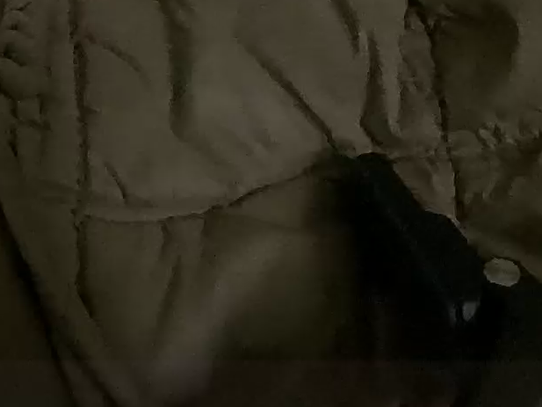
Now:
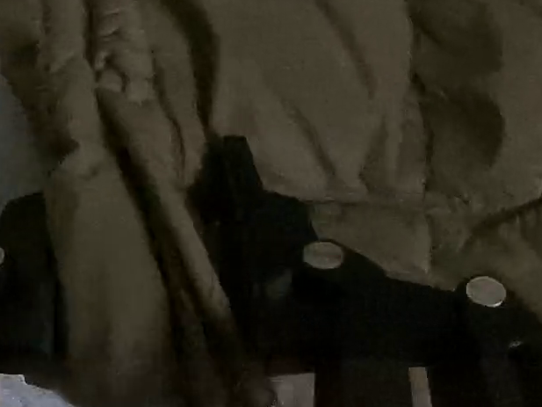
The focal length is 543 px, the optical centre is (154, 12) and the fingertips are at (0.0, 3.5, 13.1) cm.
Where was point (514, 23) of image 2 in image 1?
out of view
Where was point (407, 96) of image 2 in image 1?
[407, 24]
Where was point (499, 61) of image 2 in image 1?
out of view
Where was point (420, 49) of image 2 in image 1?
out of view
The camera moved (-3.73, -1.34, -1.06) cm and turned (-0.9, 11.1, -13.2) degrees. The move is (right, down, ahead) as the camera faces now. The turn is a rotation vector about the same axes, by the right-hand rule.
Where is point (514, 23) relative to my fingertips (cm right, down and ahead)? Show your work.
Same point in image 1: out of view, so can't triangulate
Depth by eye ≈ 14.7 cm
Right of the camera ≈ 11.6 cm
Down from the camera ≈ 0.3 cm
Offset = (right, down, depth) - fingertips = (11.6, 0.3, 14.7) - (0.0, 3.5, 13.1) = (11.6, -3.2, 1.6) cm
Between the fingers? no
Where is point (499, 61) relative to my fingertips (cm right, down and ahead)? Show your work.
Same point in image 1: out of view, so can't triangulate
Depth by eye ≈ 13.9 cm
Right of the camera ≈ 10.4 cm
Down from the camera ≈ 1.5 cm
Offset = (right, down, depth) - fingertips = (10.4, 1.5, 13.9) - (0.0, 3.5, 13.1) = (10.4, -2.0, 0.8) cm
Between the fingers? no
